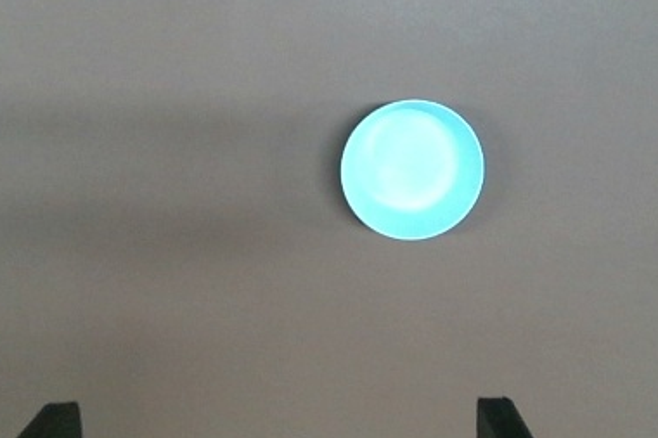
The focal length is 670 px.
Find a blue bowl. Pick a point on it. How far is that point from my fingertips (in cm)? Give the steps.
Where the fingertips would meet: pixel (280, 411), depth: about 16.4 cm
Blue bowl: pixel (411, 170), depth: about 59.1 cm
Ahead = object depth - fingertip depth = 59.1 - 16.4 = 42.7 cm
Right of the fingertips: about 8.7 cm
Down from the fingertips: about -5.7 cm
Total distance = sqrt(ahead^2 + right^2 + down^2) = sqrt(42.7^2 + 8.7^2 + (-5.7)^2) = 43.9 cm
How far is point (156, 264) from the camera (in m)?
0.618
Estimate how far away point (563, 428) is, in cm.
64.6
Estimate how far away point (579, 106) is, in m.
0.584
